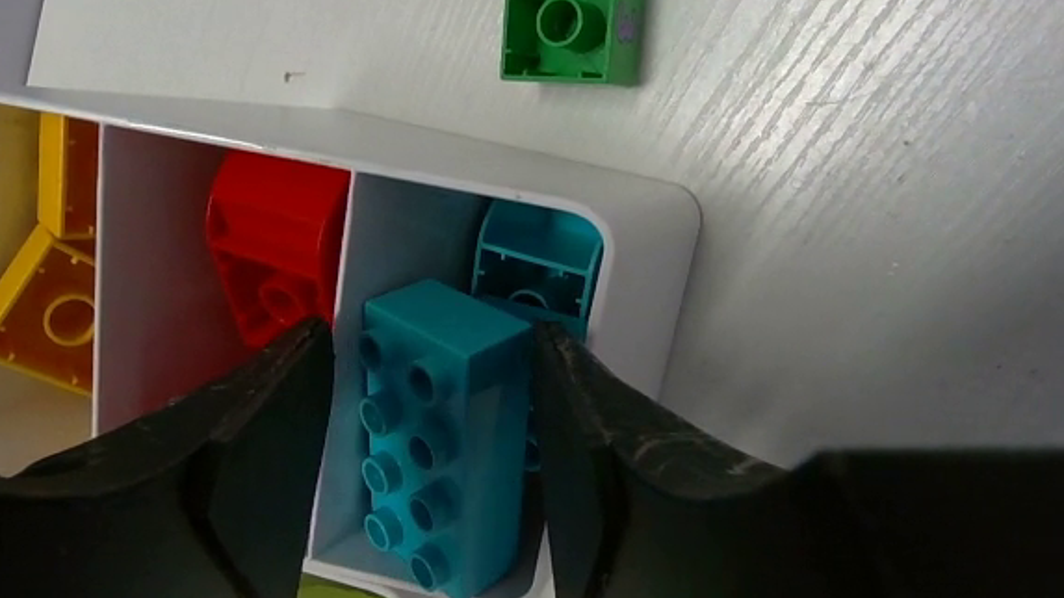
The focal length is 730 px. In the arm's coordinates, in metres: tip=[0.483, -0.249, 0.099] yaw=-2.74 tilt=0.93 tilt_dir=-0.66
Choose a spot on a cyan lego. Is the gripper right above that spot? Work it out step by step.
Cyan lego: at (442, 413)
Where the gripper would land: (429, 335)
Error right in the picture ≈ 0.006 m
Error up in the picture ≈ -0.014 m
Picture right, in the arm's axes = (cos(yaw), sin(yaw)) = (cos(-2.74), sin(-2.74)) = (-0.920, -0.391)
Picture up, in the arm's axes = (-sin(yaw), cos(yaw)) = (0.391, -0.920)
Move = error right × picture right + error up × picture up = 0.006 × (-0.920, -0.391) + (-0.014) × (0.391, -0.920) = (-0.011, 0.011) m
New position = tip + move = (0.483, -0.249) + (-0.011, 0.011) = (0.472, -0.238) m
Distance to move = √((-0.011)² + 0.011²) = 0.016 m
Lined up (within 0.02 m)? 0.016 < 0.02, so yes
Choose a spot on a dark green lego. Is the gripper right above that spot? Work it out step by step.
Dark green lego: at (574, 6)
Where the gripper would land: (429, 335)
Error right in the picture ≈ 0.004 m
Error up in the picture ≈ 0.076 m
Picture right, in the arm's axes = (cos(yaw), sin(yaw)) = (cos(-2.74), sin(-2.74)) = (-0.920, -0.391)
Picture up, in the arm's axes = (-sin(yaw), cos(yaw)) = (0.391, -0.920)
Move = error right × picture right + error up × picture up = 0.004 × (-0.920, -0.391) + 0.076 × (0.391, -0.920) = (0.026, -0.071) m
New position = tip + move = (0.483, -0.249) + (0.026, -0.071) = (0.509, -0.320) m
Distance to move = √(0.026² + (-0.071)²) = 0.076 m
Lined up (within 0.02 m)? 0.076 ≥ 0.02, so no
